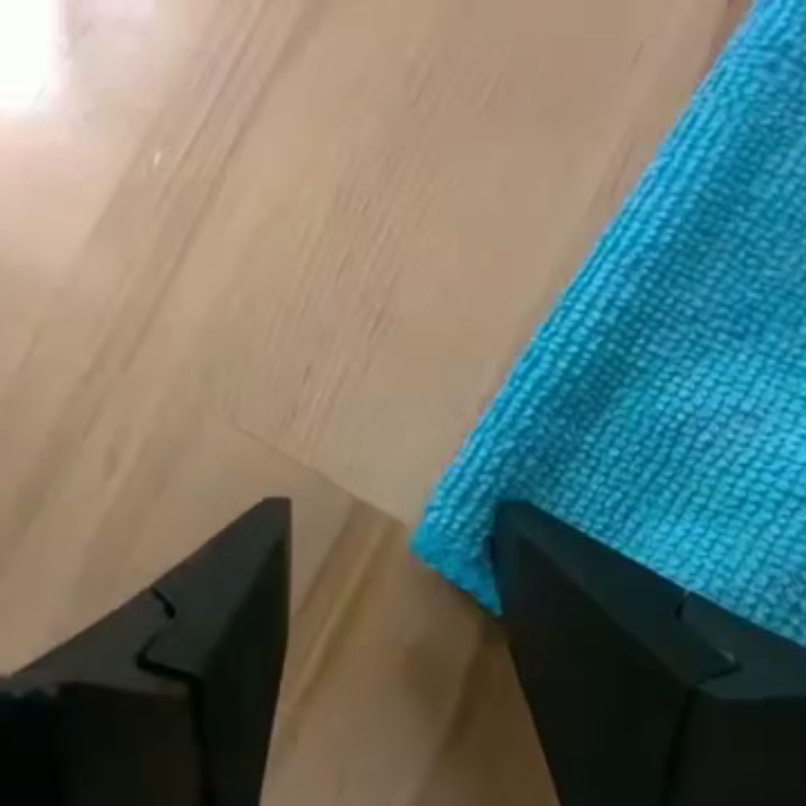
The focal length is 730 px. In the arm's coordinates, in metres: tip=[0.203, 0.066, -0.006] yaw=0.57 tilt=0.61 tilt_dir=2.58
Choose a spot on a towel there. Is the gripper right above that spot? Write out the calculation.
Towel there: at (457, 549)
Where the gripper would land: (408, 535)
Gap right in the picture ~ 0.008 m
Gap up in the picture ~ -0.003 m
Picture right, in the arm's axes = (cos(yaw), sin(yaw)) = (cos(0.57), sin(0.57)) = (0.842, 0.540)
Picture up, in the arm's axes = (-sin(yaw), cos(yaw)) = (-0.540, 0.842)
Move = gap right * picture right + gap up * picture up = 0.008 * (0.842, 0.540) + (-0.003) * (-0.540, 0.842) = (0.008, 0.002) m
New position = tip + move = (0.203, 0.066) + (0.008, 0.002) = (0.211, 0.068) m
Distance to move = sqrt(0.008**2 + 0.002**2) = 0.008 m
Lined up (within 0.02 m)? 0.008 < 0.02, so yes
